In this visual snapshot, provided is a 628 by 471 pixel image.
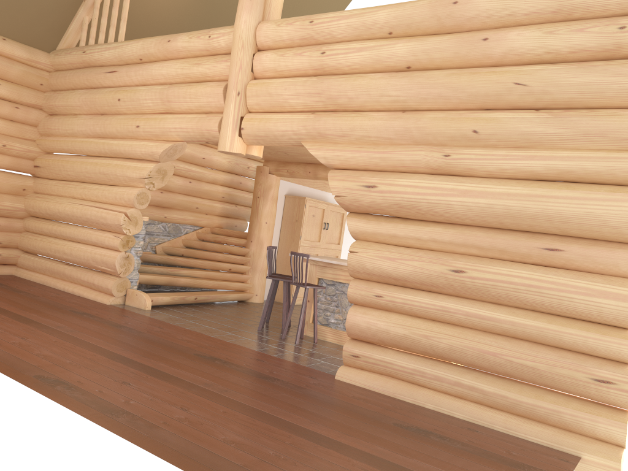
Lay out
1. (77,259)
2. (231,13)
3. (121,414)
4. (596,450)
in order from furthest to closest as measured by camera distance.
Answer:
(231,13), (77,259), (596,450), (121,414)

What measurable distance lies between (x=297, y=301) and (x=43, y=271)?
5176 mm

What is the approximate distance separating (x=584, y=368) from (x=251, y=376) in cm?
328

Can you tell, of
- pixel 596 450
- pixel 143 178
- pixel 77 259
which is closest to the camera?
pixel 596 450

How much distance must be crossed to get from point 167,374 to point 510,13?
5.13m

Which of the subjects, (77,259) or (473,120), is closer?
(473,120)

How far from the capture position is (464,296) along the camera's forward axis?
5696 mm

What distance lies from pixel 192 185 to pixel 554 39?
8.02 meters

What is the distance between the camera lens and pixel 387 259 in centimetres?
611

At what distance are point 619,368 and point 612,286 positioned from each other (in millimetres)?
723

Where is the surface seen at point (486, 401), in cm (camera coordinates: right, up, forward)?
(172, -165, 541)

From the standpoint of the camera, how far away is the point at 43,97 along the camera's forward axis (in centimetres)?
1061

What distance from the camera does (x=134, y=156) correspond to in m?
8.97

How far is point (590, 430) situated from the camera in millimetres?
4875

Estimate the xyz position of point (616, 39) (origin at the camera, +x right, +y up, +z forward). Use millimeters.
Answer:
(2819, 1825, 5066)

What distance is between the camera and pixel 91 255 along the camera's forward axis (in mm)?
9255

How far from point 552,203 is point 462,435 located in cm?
231

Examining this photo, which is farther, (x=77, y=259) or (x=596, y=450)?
(x=77, y=259)

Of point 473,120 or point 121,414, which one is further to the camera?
point 473,120

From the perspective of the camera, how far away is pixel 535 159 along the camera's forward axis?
5348 millimetres

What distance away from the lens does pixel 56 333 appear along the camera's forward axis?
6520 millimetres

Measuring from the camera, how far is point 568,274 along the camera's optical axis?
5.12 meters

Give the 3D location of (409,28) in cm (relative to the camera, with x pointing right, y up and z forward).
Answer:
(111, 241, 634)
